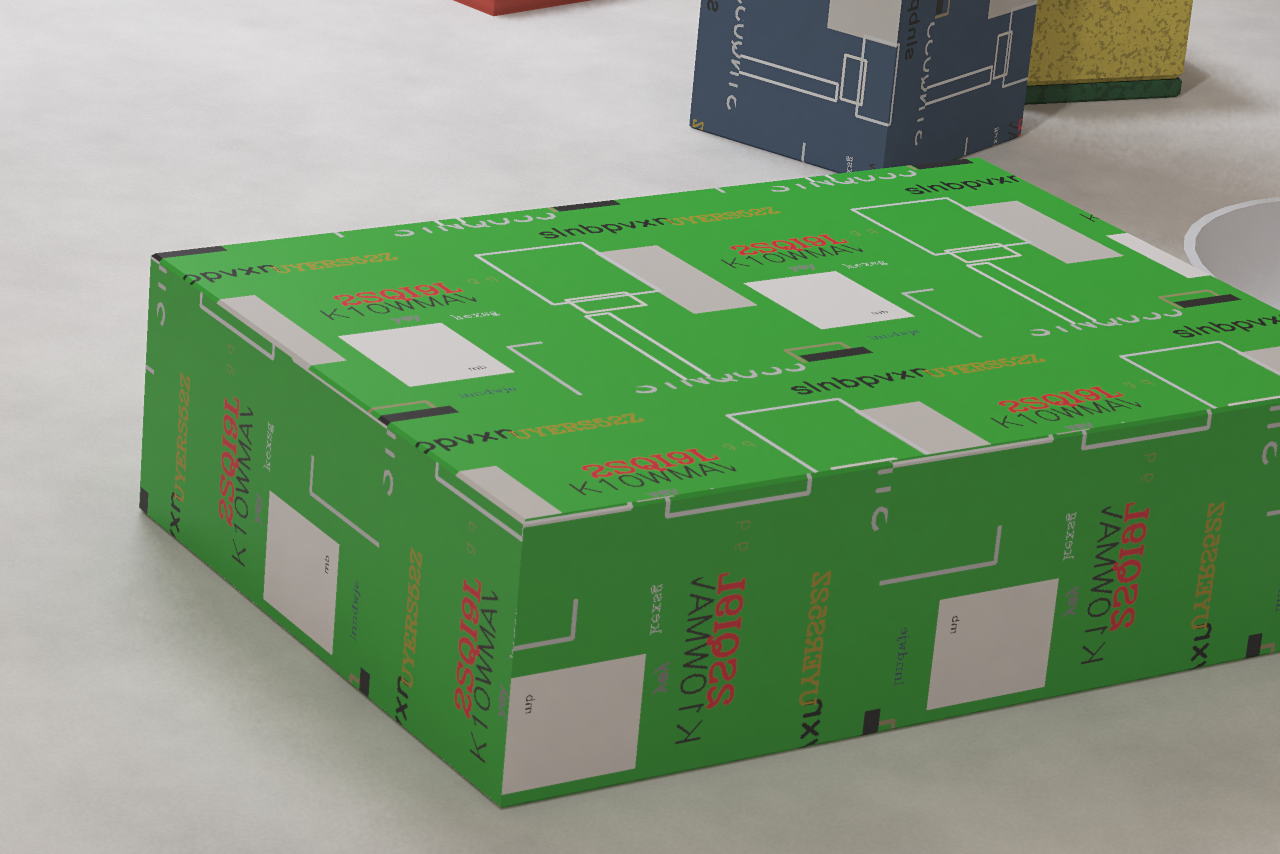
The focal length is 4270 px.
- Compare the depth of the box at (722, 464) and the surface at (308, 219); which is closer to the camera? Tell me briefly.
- The box at (722, 464).
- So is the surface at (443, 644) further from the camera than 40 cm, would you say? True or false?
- true
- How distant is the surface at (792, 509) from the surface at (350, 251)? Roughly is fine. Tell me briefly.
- Looks like 15 cm.
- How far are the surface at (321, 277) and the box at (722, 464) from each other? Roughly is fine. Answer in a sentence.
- It comes to 13 cm.
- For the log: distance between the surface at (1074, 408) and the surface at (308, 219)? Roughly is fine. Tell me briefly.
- Roughly 33 cm in a straight line.
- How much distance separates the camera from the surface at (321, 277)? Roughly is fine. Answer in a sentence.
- The surface at (321, 277) sits about 95 cm away.
